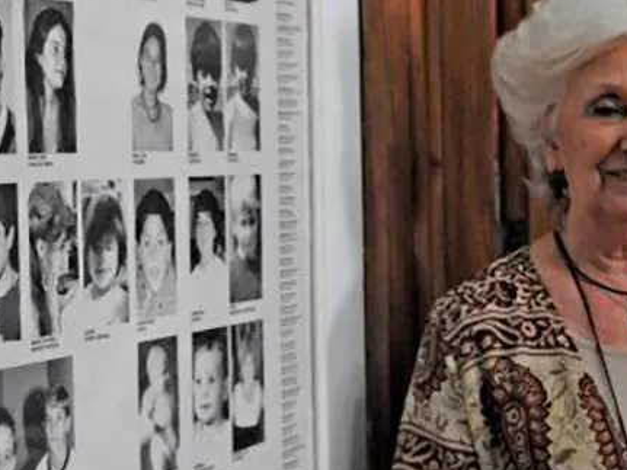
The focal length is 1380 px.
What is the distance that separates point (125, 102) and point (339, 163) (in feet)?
1.45

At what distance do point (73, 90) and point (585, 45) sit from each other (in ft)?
2.03

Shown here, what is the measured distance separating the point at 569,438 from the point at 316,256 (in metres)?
0.30

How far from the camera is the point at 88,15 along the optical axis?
996 millimetres

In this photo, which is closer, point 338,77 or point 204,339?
point 204,339

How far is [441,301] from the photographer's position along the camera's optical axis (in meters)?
1.42

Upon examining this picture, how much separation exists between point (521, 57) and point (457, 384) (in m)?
0.35

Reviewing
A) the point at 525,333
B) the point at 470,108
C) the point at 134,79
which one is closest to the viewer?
the point at 134,79

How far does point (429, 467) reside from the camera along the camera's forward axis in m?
1.37

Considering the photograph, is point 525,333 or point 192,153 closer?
point 192,153

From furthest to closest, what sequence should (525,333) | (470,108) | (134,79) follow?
(470,108), (525,333), (134,79)

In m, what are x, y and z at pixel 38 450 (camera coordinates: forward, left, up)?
(0.96, 0.19, -0.15)

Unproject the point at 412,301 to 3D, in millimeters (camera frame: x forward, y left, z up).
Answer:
(1567, -112, -76)

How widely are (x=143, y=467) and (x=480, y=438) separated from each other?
0.41m

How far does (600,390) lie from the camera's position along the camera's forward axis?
1369 mm

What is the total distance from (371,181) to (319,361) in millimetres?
245

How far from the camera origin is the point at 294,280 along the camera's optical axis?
4.29ft

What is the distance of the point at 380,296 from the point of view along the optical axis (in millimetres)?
1502

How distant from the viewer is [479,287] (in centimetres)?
141

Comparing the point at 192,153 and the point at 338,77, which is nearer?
the point at 192,153

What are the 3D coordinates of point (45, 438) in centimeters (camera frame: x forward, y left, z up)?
(97, 19, -14)

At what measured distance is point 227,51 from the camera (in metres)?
1.19

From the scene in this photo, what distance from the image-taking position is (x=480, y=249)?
5.42 ft
